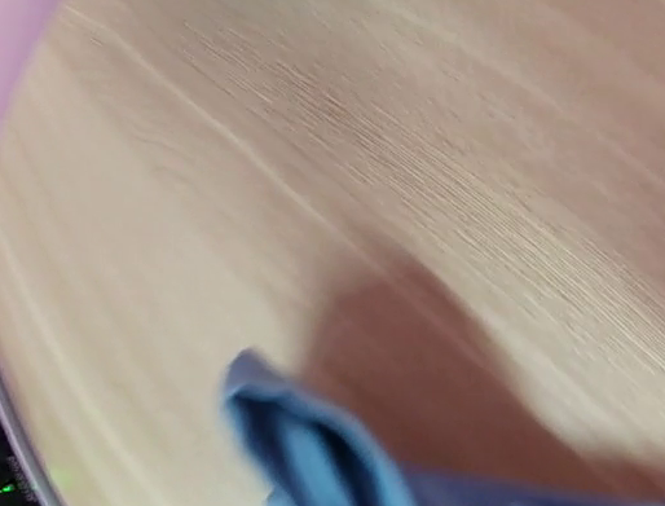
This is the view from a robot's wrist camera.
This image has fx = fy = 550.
pixel (x=114, y=171) depth from viewpoint (centimeters): 30.0
pixel (x=228, y=254) → pixel (x=31, y=128) length (centimeters): 25.4
depth at pixel (x=31, y=128) (centimeters): 37.4
straight-line distance pixel (x=550, y=79) to pixel (x=556, y=201) (centimeters): 4.5
